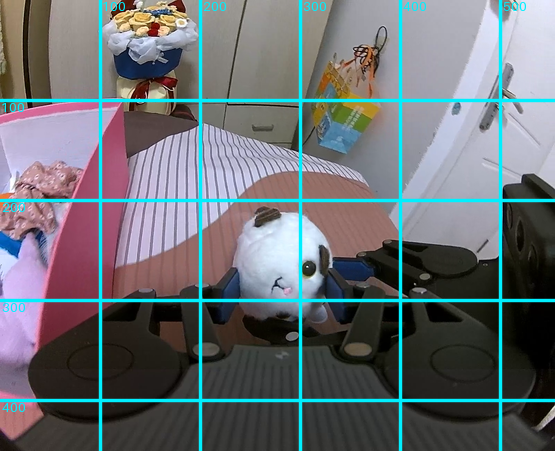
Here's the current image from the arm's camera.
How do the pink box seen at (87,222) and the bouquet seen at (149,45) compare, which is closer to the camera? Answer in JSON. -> {"estimate": "pink box"}
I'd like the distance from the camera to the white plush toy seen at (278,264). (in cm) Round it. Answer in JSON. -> {"estimate_cm": 14}
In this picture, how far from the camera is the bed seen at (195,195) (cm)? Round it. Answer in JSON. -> {"estimate_cm": 30}
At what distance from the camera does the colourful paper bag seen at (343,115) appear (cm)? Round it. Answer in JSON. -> {"estimate_cm": 66}
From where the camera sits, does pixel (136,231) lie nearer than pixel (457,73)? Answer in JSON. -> {"estimate": true}
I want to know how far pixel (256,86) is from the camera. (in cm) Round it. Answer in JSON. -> {"estimate_cm": 92}
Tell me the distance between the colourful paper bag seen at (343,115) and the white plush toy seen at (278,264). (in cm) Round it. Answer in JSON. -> {"estimate_cm": 63}
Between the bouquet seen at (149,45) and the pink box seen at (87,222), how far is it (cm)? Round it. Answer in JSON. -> {"estimate_cm": 53}
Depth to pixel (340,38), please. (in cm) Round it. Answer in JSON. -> {"estimate_cm": 80}
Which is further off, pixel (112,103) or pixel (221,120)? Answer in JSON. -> {"estimate": "pixel (221,120)"}
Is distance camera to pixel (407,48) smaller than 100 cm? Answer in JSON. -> {"estimate": true}
